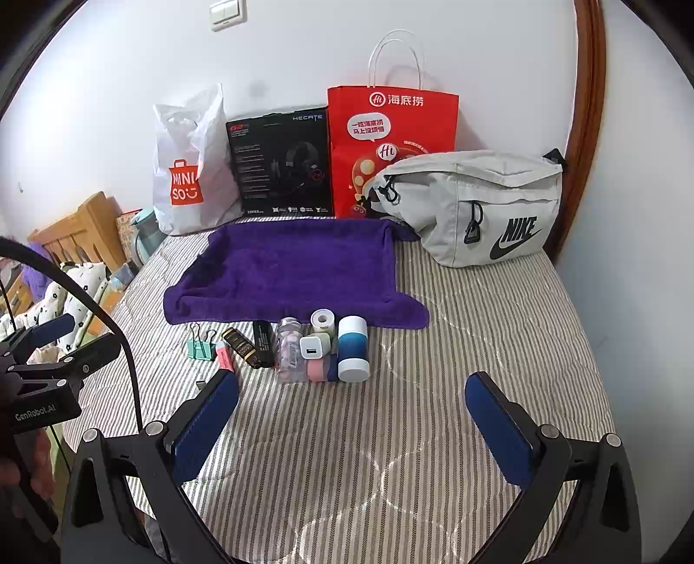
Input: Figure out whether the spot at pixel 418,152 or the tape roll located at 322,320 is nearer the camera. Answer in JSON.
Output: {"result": "tape roll located at 322,320"}
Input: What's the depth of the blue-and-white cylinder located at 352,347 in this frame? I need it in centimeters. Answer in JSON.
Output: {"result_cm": 30.0}
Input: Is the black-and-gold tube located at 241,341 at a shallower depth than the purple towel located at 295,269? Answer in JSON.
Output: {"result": true}
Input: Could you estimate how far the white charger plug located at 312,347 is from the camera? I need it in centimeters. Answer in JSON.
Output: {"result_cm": 30.1}
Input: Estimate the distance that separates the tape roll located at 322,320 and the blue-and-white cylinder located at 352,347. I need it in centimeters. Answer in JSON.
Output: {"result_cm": 6.1}
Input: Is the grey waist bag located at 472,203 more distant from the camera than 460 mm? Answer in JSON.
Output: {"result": false}
